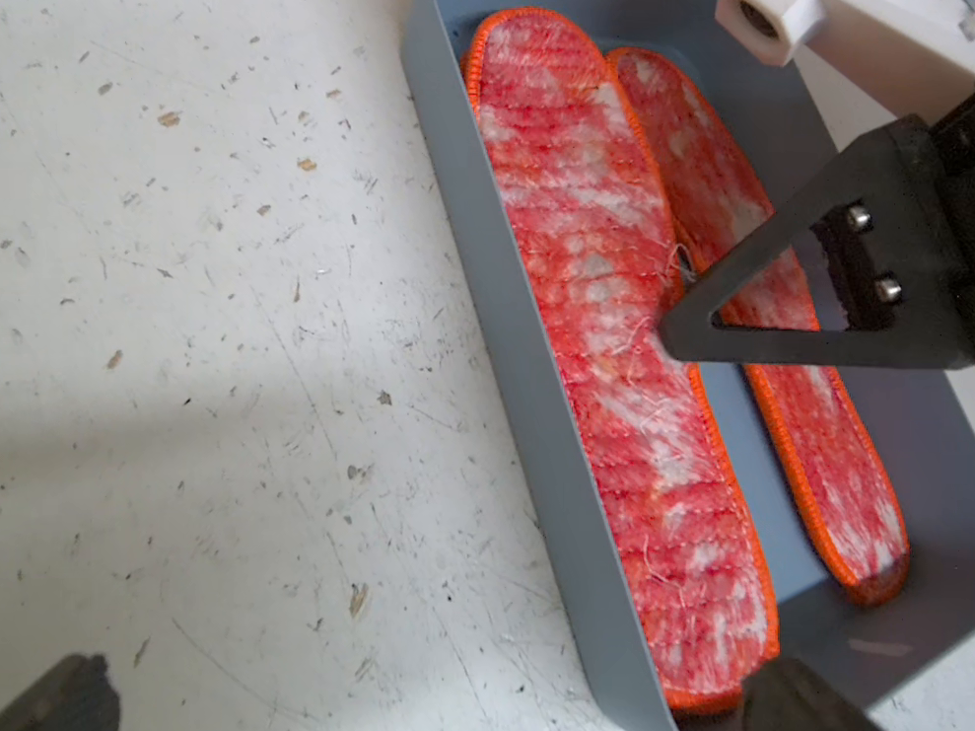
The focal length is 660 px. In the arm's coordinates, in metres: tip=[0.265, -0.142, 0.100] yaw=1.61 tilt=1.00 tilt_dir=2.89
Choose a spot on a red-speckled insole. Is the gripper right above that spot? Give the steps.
Red-speckled insole: pixel (605, 361)
Spot straight below the gripper: (293, 680)
Error right in the image ≈ 0.089 m
Error up in the image ≈ 0.087 m
Image right, in the arm's axes = (cos(yaw), sin(yaw)) = (cos(1.61), sin(1.61)) = (-0.039, 0.999)
Image up, in the arm's axes = (-sin(yaw), cos(yaw)) = (-0.999, -0.039)
Move = error right × image right + error up × image up = 0.089 × (-0.039, 0.999) + 0.087 × (-0.999, -0.039) = (-0.090, 0.086) m
New position = tip + move = (0.265, -0.142) + (-0.090, 0.086) = (0.175, -0.056) m
Distance to move = √((-0.090)² + 0.086²) = 0.124 m
Lined up (within 0.02 m)? 0.124 ≥ 0.02, so no
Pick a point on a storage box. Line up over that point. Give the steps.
Storage box: pixel (427, 74)
Spot straight below the gripper: (293, 680)
Error right in the image ≈ 0.026 m
Error up in the image ≈ 0.181 m
Image right, in the arm's axes = (cos(yaw), sin(yaw)) = (cos(1.61), sin(1.61)) = (-0.039, 0.999)
Image up, in the arm's axes = (-sin(yaw), cos(yaw)) = (-0.999, -0.039)
Move = error right × image right + error up × image up = 0.026 × (-0.039, 0.999) + 0.181 × (-0.999, -0.039) = (-0.182, 0.019) m
New position = tip + move = (0.265, -0.142) + (-0.182, 0.019) = (0.083, -0.123) m
Distance to move = √((-0.182)² + 0.019²) = 0.183 m
Lined up already (within 0.02 m)? 0.183 ≥ 0.02, so no
